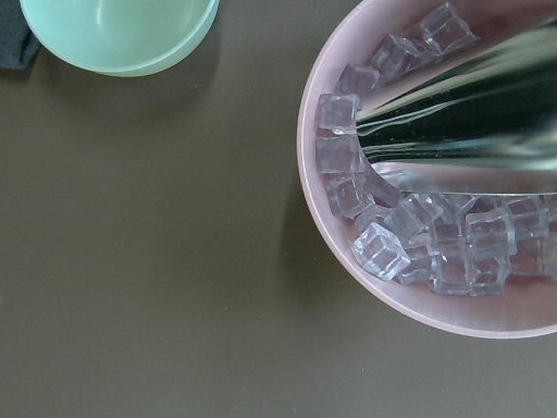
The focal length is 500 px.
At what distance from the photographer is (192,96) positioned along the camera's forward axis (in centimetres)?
37.3

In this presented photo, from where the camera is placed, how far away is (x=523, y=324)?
0.827ft

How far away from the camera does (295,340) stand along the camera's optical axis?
351 mm

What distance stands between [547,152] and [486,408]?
0.183m

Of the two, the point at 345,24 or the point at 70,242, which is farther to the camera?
the point at 70,242

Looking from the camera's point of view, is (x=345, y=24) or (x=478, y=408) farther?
(x=478, y=408)

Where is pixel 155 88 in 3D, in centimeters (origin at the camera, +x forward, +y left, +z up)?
(37.6, 9.2, 9.0)

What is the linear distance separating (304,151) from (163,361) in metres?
0.192

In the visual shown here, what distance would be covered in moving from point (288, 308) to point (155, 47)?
0.211 meters

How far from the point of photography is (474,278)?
293 mm

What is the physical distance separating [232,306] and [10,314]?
16.3cm

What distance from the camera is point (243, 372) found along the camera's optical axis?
352 mm

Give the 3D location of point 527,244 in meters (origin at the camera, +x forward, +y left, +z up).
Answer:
(0.285, -0.143, -0.020)

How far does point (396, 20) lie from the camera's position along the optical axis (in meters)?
0.292

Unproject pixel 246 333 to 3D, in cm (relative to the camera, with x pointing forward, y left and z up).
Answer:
(35.4, 2.2, -8.7)

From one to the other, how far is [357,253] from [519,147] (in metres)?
0.101

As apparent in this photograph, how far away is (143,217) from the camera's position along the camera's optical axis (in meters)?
0.369

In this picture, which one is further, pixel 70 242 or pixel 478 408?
pixel 70 242

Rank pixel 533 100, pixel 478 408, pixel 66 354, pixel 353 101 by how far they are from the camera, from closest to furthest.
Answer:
pixel 533 100 < pixel 353 101 < pixel 478 408 < pixel 66 354

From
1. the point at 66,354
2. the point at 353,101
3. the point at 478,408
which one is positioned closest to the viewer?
the point at 353,101

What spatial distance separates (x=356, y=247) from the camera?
0.283 metres

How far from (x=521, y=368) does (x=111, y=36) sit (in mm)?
369

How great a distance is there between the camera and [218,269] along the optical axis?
0.360 metres
